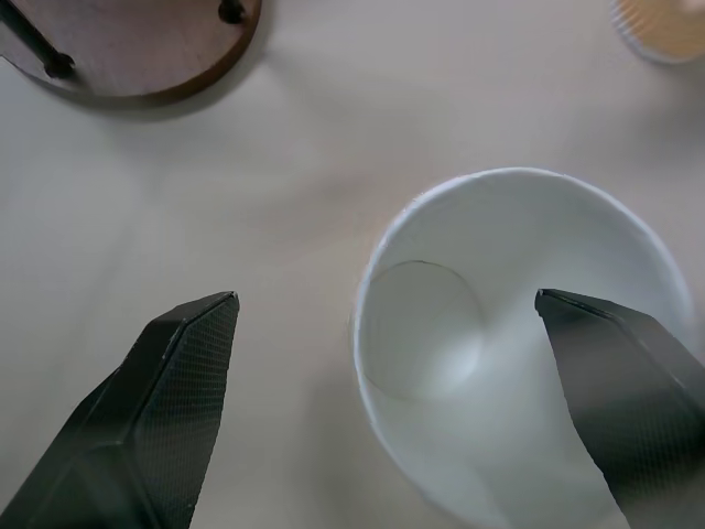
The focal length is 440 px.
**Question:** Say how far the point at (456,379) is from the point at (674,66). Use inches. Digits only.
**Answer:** 7.4

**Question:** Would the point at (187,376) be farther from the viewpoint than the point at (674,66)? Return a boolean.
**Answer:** False

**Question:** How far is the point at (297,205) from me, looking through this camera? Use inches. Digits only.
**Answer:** 6.7

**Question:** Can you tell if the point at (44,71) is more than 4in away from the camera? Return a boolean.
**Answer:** True

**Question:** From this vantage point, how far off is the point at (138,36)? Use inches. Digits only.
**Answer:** 6.3

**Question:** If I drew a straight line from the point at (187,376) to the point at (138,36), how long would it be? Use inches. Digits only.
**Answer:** 5.7

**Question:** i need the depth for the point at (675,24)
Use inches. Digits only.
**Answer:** 7.9

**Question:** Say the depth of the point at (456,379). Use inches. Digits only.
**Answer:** 6.4

